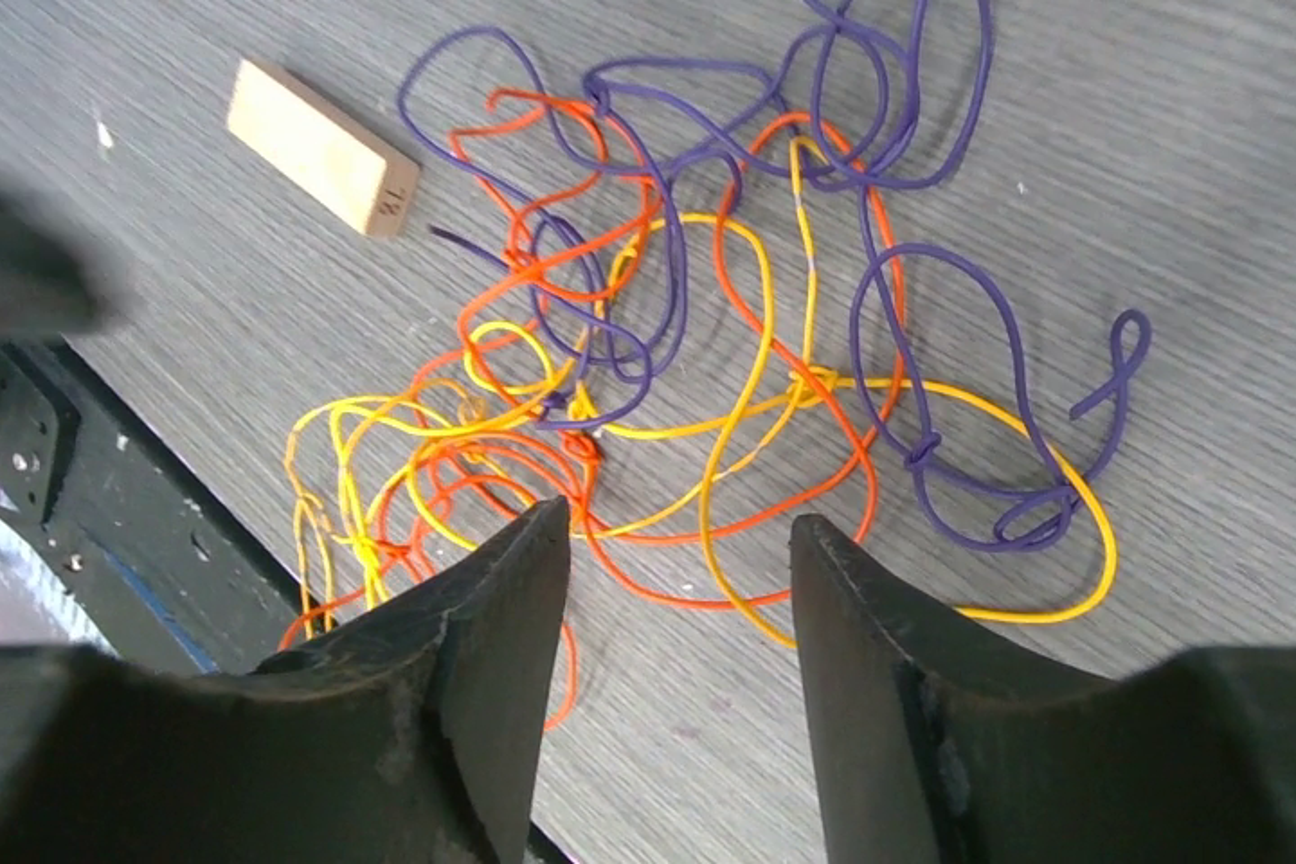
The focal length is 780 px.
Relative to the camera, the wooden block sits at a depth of 9.3 in.
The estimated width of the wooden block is 1.1 in.
